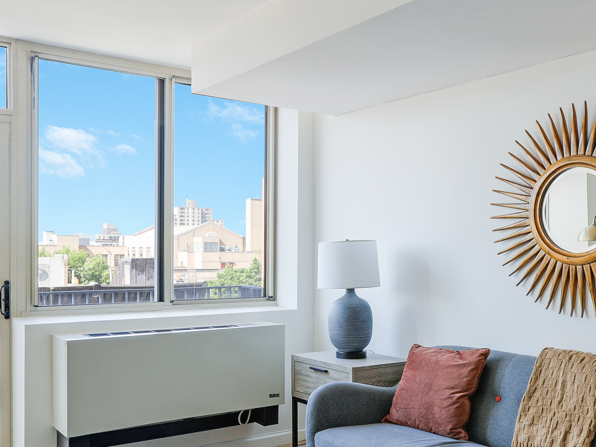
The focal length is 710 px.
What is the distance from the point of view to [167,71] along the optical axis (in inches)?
182

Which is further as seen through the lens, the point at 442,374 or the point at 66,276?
the point at 66,276

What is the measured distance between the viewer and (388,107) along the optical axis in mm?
4304

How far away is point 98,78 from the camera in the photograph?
4.44 metres

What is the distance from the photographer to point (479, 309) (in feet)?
12.1

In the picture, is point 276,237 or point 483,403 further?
point 276,237

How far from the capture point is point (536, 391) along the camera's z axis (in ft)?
9.98

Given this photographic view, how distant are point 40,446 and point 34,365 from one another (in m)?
0.44

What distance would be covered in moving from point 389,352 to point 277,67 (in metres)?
1.81

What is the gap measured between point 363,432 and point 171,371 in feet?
4.15

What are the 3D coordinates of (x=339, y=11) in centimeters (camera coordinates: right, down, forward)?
(18, -87, 297)

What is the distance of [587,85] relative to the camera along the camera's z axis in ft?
10.4

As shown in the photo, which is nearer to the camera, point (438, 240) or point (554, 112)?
point (554, 112)

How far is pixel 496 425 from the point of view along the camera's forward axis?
3187 mm

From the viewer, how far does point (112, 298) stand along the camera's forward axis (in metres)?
4.42

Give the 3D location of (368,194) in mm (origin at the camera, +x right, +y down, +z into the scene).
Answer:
(448, -174, 4449)

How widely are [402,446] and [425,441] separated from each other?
144 mm

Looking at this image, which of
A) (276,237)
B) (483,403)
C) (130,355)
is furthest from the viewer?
(276,237)

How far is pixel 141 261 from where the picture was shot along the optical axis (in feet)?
14.9

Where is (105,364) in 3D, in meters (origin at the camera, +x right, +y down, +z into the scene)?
(-1.02, 0.76, 3.82)

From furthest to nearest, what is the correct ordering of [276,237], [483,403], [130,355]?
[276,237]
[130,355]
[483,403]

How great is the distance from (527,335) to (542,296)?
0.21 meters

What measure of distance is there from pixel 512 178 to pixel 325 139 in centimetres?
162
